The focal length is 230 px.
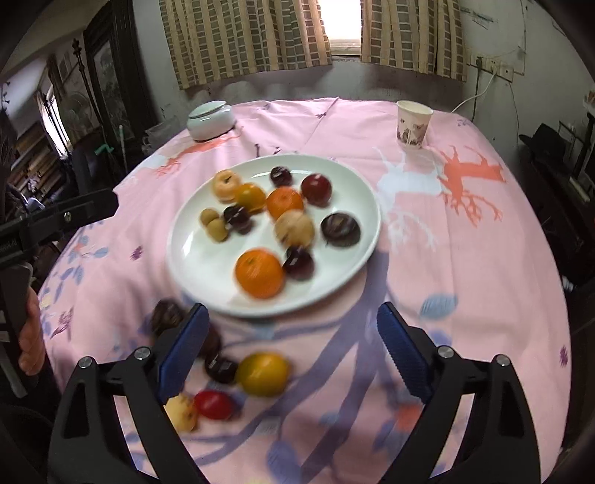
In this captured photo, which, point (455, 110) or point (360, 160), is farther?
point (455, 110)

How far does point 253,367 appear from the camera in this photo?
0.147 metres

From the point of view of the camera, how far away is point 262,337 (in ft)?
0.637

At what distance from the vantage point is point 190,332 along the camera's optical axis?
0.088m

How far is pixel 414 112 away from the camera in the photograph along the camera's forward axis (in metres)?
0.311

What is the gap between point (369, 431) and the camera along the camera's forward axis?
0.124m

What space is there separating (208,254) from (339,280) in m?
0.163

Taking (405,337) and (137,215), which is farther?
(137,215)

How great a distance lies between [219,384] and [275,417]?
0.058m

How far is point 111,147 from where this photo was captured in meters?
1.265

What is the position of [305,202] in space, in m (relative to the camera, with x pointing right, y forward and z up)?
(0.014, 0.297, 0.053)

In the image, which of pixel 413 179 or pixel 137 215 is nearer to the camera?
pixel 413 179

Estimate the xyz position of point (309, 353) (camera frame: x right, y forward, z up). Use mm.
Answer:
(13, 179, -94)

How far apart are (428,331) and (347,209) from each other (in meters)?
0.170

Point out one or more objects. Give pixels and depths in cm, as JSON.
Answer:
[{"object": "paper cup", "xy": [413, 125], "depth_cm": 33.3}, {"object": "white oval plate", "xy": [201, 253], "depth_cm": 26.4}]

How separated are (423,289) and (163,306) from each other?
0.256m

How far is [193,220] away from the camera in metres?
0.293

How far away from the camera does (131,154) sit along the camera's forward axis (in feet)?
4.328
